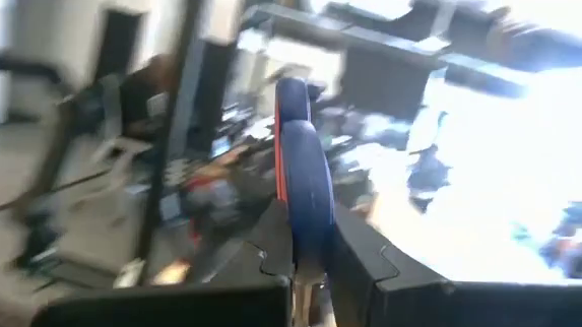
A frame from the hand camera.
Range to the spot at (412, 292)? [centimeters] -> About 4.6 cm.
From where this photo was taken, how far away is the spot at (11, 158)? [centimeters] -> 293.2 cm, roughly.
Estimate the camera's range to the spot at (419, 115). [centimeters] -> It's about 392.5 cm away.
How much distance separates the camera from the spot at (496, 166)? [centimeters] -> Its depth is about 375.7 cm.
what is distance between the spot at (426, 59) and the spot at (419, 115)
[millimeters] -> About 643 mm.
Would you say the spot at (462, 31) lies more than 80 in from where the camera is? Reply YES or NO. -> YES
